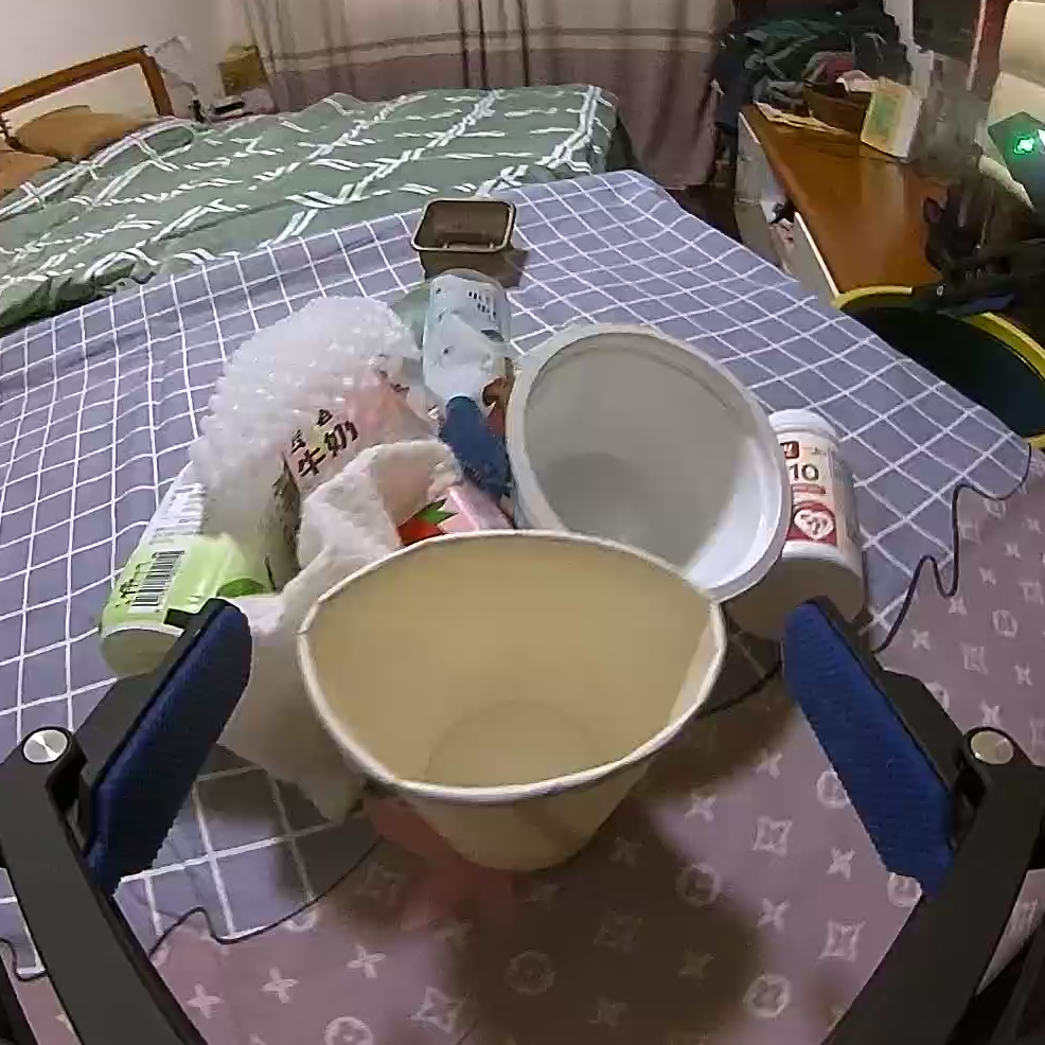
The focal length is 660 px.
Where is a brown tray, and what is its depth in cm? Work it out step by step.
Pixel: (464, 228)
Endpoints: (412, 240), (514, 237)
Size in pixels = sqrt((514 - 412)^2 + (240 - 237)^2) = 102 px
True size ≈ 7.3 cm
Depth = focal length * true size / size in pixels = 660 * 7.3 / 102 = 47.2 cm
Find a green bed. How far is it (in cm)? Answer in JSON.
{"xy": [259, 175], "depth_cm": 146.8}
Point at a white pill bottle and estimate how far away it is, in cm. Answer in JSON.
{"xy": [816, 494], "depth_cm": 19.8}
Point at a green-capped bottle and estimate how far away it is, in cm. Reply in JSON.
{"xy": [162, 580], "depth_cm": 17.3}
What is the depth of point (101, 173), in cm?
175.7
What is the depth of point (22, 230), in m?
1.414
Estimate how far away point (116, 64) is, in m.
2.208
